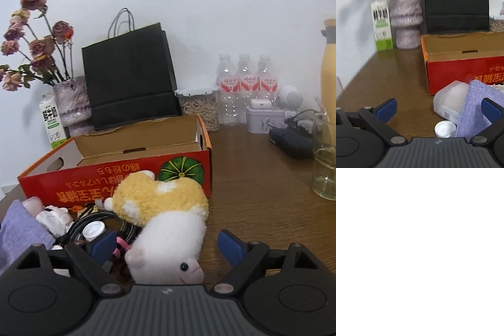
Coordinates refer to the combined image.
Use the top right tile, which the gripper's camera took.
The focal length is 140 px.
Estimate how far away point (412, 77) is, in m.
0.34
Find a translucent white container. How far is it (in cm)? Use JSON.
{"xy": [449, 100], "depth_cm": 19.0}
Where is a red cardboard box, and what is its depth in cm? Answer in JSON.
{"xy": [477, 69], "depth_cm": 25.2}
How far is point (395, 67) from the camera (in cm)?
39.7
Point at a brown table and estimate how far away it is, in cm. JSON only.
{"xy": [395, 74], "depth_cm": 35.4}
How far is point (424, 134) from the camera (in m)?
0.18
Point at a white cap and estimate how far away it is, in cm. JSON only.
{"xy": [445, 128], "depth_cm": 18.1}
